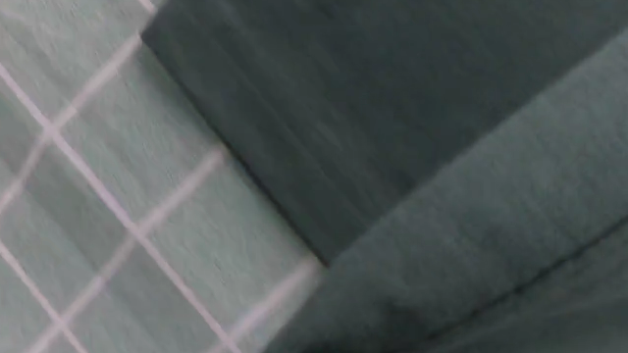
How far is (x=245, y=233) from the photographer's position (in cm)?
24.8

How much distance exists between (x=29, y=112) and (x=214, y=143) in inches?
2.47

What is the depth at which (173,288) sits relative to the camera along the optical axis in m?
0.258

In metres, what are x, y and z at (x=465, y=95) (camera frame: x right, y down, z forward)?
(0.031, -0.016, 0.186)

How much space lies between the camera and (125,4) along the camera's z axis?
25.1cm

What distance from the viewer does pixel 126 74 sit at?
0.255 metres

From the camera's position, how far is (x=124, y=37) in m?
0.253

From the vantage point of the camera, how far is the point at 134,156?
10.07 inches

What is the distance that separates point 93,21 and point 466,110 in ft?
0.399

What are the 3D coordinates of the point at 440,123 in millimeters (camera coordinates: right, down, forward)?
(26, -11, 188)

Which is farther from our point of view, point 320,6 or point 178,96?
point 178,96

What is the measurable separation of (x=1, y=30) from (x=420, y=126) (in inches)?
5.71

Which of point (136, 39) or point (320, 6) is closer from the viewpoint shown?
point (320, 6)

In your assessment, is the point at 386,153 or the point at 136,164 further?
the point at 136,164

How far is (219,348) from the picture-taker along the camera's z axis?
256mm

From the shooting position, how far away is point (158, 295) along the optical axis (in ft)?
0.852

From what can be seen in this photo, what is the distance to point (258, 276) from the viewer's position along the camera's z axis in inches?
9.75

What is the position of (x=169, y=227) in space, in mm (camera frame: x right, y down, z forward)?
(-42, 15, 255)

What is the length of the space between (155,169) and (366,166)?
8.2 centimetres

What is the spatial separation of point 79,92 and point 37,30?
0.023 meters
